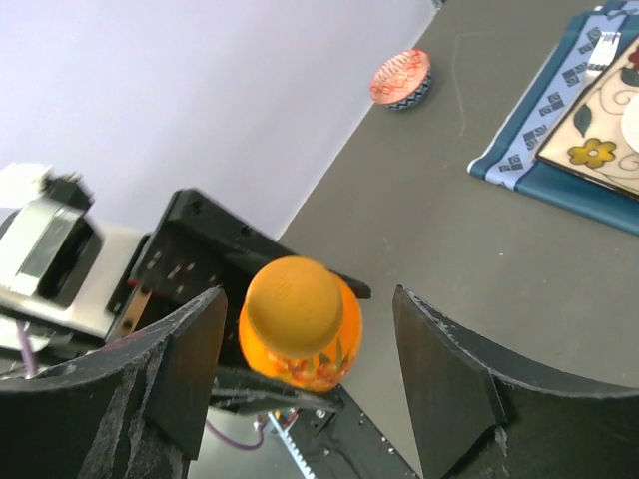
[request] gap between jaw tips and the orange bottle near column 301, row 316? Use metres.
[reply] The fingertips are 0.010 metres from the orange bottle near column 301, row 316.
